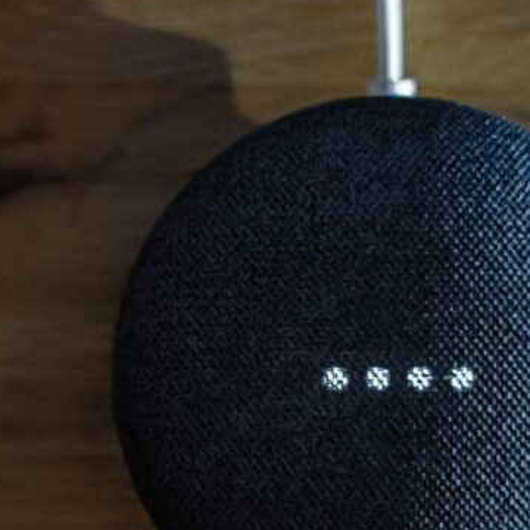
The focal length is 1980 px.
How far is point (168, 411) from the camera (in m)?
0.360
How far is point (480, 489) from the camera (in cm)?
34.6
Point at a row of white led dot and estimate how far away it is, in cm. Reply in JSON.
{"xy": [411, 377], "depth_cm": 34.2}
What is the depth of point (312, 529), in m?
0.349
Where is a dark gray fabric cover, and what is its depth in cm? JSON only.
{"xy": [392, 302], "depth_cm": 34.4}
